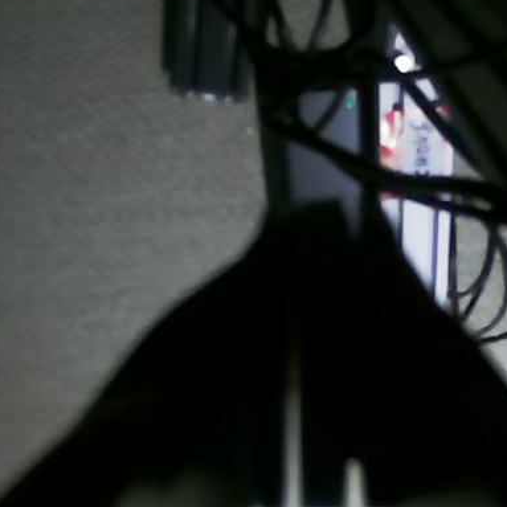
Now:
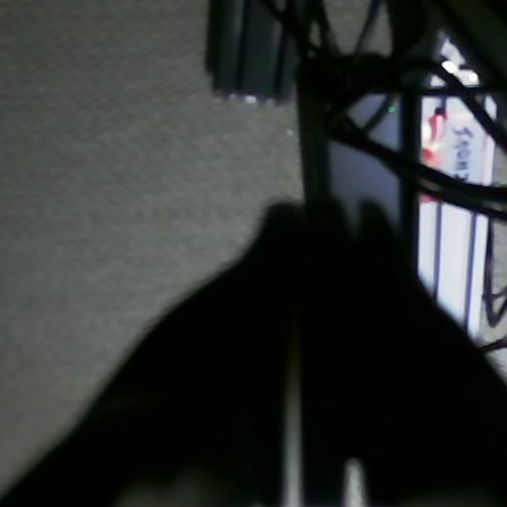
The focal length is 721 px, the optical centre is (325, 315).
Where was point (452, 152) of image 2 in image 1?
[411, 149]
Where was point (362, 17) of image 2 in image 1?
[316, 13]
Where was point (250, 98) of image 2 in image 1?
[208, 96]
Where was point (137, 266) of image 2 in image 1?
[99, 268]
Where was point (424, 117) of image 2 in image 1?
[382, 113]
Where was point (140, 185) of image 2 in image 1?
[100, 186]
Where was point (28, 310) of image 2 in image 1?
out of view
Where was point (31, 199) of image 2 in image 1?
out of view
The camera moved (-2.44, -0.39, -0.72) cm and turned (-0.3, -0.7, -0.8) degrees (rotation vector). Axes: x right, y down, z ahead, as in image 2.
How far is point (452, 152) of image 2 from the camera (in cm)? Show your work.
Same point in image 1: (411, 149)
Lens distortion: small
With the camera's turn undone = (411, 149) rotated by (0.3, 0.7, 0.8) degrees = (422, 146)
Shift in x = 422 - 452 = -30 px
Pixels from centre = 422 - 325 = 97 px
Depth = (focal length * move right - pixels from centre * move ahead) / shift = (721 * (-2.44) - 97 * (-0.72)) / (-30) = (-1759.24 - (-69.84)) / (-30) = -1689.4 / (-30) = 56.3 cm
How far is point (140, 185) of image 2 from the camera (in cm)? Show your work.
Same point in image 1: (100, 186)
Lens distortion: small
With the camera's turn undone = (100, 186) rotated by (0.3, 0.7, 0.8) degrees = (111, 180)
Shift in x = 111 - 140 = -29 px
Pixels from centre = 111 - 325 = -214 px
Depth = (focal length * move right - pixels from centre * move ahead) / shift = (721 * (-2.44) - (-214) * (-0.72)) / (-29) = (-1759.24 - 154.08) / (-29) = -1913.32 / (-29) = 66.0 cm
